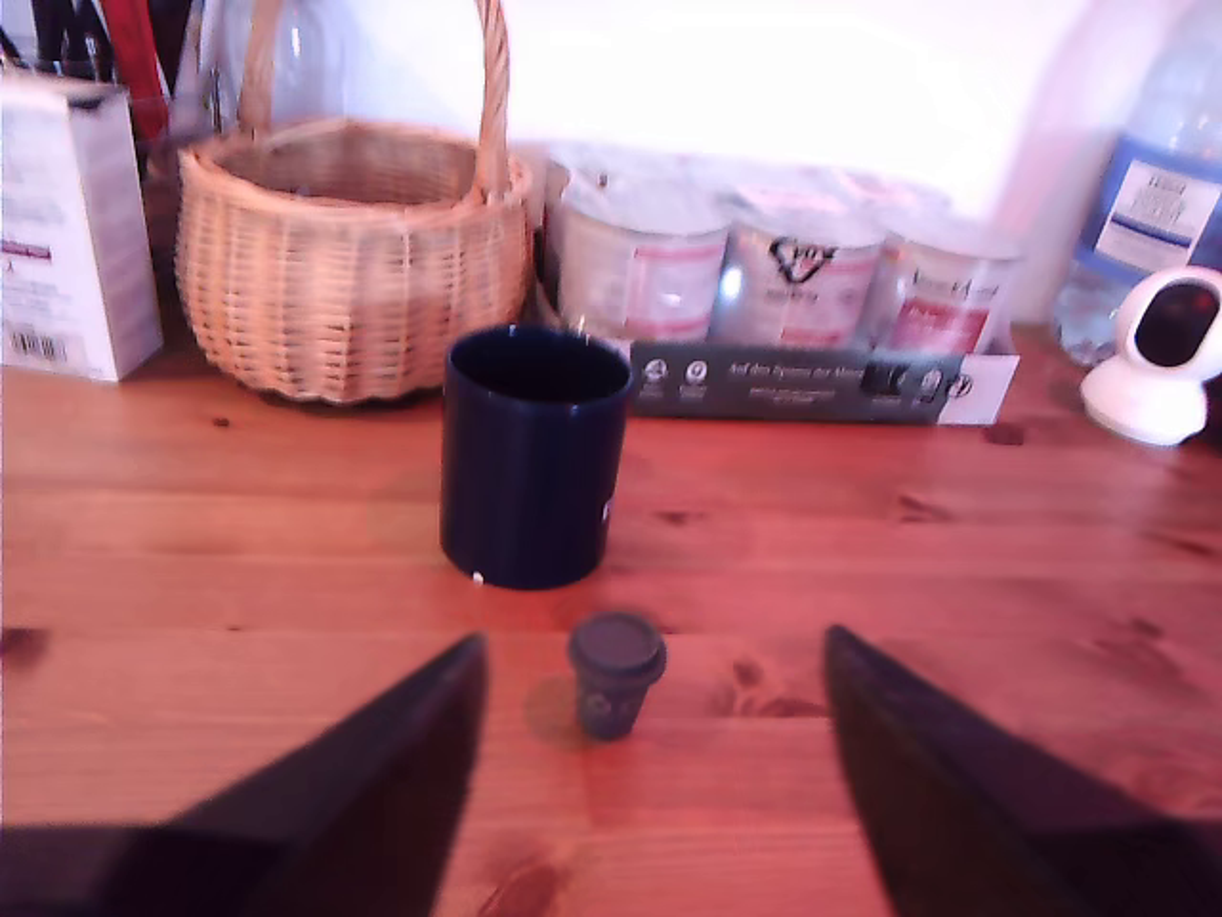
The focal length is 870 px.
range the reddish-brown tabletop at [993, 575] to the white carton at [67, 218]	50.5 centimetres.
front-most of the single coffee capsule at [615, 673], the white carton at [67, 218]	The single coffee capsule.
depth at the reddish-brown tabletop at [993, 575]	45.1 centimetres.
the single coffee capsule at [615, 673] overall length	4.6 centimetres.
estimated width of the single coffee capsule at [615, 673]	3.2 centimetres.
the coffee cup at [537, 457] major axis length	12.2 centimetres.
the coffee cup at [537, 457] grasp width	7.5 centimetres.
